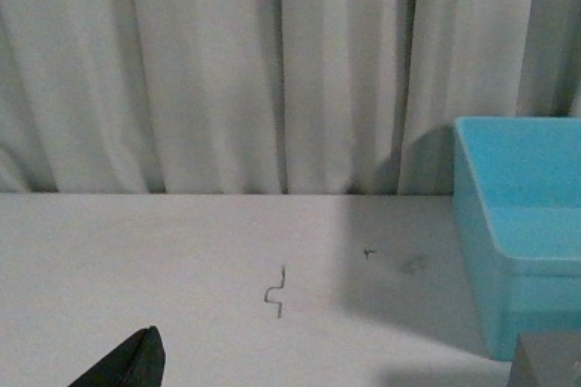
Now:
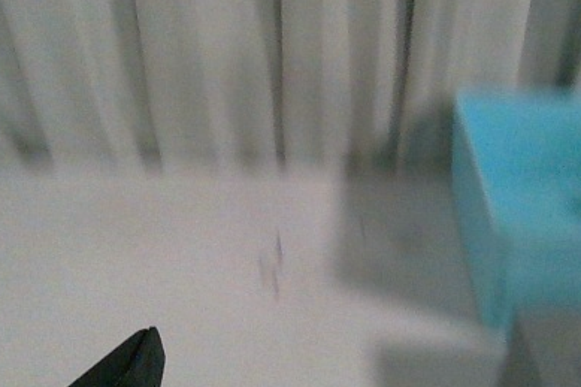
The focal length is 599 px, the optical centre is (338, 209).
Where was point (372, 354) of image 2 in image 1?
[376, 380]
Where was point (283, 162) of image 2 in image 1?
[284, 185]
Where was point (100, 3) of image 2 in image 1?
[103, 30]
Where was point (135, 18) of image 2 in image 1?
[137, 44]
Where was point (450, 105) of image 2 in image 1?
[450, 130]
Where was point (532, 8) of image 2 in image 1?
[531, 32]
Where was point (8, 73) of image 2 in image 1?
[11, 99]
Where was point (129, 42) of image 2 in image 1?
[131, 68]
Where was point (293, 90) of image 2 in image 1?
[294, 114]
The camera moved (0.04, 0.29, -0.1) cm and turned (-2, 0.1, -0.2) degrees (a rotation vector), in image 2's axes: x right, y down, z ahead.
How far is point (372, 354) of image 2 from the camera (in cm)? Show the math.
In image 1: (376, 380)
Lens distortion: small
Without the rotation = (376, 380) rotated by (2, -0.1, 0.2) degrees = (374, 358)
Shift in y = 358 - 354 = 4 px, too small to triangulate
Depth by eye ≈ 43.7 cm
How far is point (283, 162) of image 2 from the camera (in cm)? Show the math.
In image 1: (284, 185)
Lens distortion: small
Without the rotation = (284, 185) rotated by (2, -0.1, 0.2) degrees = (283, 164)
Shift in y = 164 - 162 = 2 px, too small to triangulate
Depth by eye ≈ 65.2 cm
